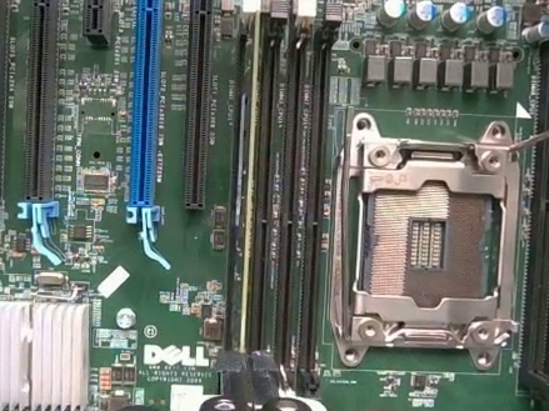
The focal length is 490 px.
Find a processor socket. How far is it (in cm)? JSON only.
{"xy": [424, 244], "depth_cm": 19.9}
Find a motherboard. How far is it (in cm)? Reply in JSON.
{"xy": [318, 199], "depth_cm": 19.6}
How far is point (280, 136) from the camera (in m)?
0.196
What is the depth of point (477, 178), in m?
0.194
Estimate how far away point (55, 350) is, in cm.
19.1
